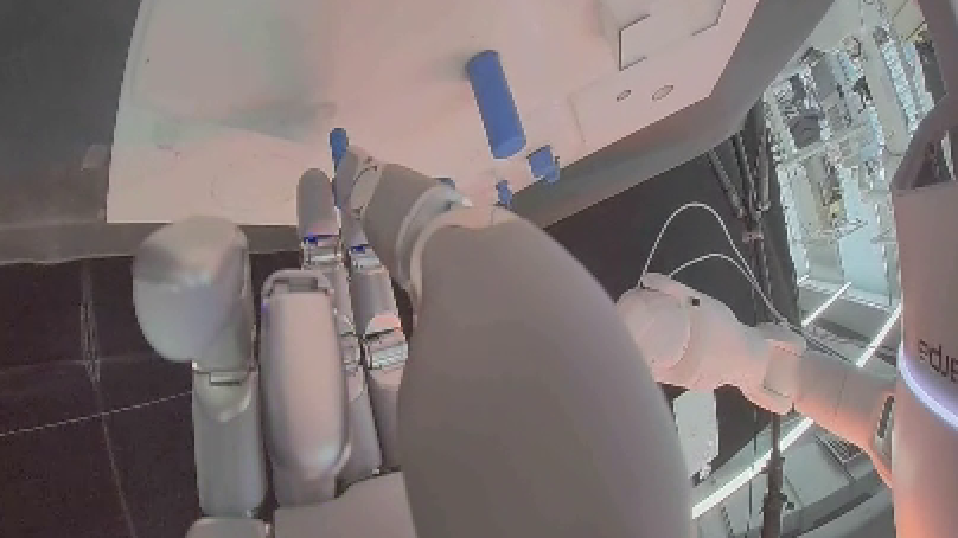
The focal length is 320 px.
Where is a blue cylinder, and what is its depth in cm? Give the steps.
Location: (496, 103)
Edges: (480, 53), (512, 154)
Apparent size = sqrt((512 - 480)**2 + (154 - 53)**2) = 106 px
Physical size ~ 4.2 cm
Distance = focal length * physical size / apparent size = 320 * 4.2 / 106 = 12.7 cm
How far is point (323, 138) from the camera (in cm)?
16.7
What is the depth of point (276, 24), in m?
0.092
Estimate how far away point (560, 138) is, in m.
0.268
